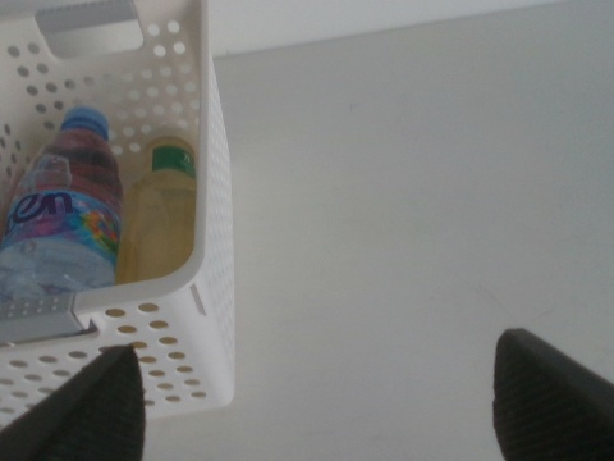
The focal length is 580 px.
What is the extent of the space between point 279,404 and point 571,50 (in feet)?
1.448

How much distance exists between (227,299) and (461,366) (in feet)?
0.488

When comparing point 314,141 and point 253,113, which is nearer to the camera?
point 314,141

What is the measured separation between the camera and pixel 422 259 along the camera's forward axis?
0.412 meters

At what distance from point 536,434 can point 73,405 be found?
0.077 m

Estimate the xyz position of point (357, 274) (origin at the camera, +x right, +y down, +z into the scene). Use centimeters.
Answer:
(3.6, 3.1, 41.0)

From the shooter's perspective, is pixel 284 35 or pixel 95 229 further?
pixel 284 35

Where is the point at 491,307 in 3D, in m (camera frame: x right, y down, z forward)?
(0.120, 0.050, 0.378)

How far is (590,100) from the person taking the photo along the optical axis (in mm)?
508

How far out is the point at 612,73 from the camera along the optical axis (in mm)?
530

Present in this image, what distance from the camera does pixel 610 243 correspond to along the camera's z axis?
403mm

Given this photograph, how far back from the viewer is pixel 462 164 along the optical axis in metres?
0.472

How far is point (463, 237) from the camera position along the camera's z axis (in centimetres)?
42.1

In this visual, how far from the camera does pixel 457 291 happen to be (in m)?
0.390

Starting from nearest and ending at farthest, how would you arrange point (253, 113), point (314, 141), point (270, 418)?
point (270, 418)
point (314, 141)
point (253, 113)

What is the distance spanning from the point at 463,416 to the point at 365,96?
321mm

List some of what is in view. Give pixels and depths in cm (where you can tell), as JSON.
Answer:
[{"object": "clear blue-capped bottle", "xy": [58, 210]}, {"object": "pale-yellow bottle", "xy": [157, 219], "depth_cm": 40.2}, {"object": "dustbin", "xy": [210, 192]}]

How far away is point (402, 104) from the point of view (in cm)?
53.4
